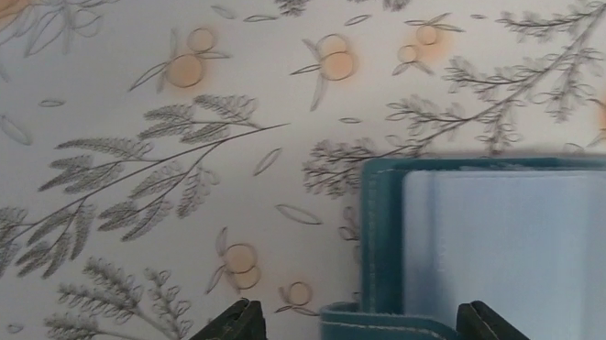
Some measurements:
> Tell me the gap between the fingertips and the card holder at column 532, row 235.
5 centimetres
